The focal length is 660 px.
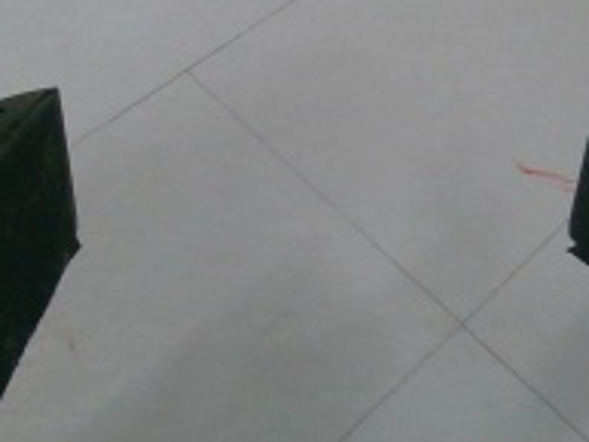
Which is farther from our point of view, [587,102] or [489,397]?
[587,102]

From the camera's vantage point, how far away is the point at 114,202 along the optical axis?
0.491ft

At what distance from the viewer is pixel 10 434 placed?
12.5 cm

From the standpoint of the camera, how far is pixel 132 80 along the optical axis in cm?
16.7

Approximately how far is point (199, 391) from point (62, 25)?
11.0 centimetres

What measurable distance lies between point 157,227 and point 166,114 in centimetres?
3.2

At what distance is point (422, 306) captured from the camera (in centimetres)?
13.5

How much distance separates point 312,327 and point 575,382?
1.99 inches

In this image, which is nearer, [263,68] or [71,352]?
[71,352]

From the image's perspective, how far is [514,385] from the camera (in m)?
0.127

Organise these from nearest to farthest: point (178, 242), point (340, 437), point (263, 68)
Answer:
point (340, 437), point (178, 242), point (263, 68)

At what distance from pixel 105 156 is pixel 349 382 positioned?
77 mm

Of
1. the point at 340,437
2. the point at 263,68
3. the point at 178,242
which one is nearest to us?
the point at 340,437

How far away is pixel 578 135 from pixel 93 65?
0.398 ft

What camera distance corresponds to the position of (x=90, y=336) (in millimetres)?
134

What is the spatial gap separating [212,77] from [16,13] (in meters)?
0.063

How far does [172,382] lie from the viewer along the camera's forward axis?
0.129 m

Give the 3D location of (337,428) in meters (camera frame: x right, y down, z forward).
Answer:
(0.008, 0.038, 0.124)

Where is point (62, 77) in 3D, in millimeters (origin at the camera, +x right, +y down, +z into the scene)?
(-60, -37, 169)

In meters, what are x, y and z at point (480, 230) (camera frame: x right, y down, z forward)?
(0.040, 0.002, 0.143)

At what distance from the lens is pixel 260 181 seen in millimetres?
151

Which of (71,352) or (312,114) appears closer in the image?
(71,352)

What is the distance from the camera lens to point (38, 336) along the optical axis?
134mm
